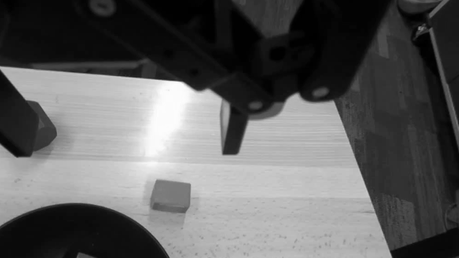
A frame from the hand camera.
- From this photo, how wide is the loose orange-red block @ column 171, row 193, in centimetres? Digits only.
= 4.0
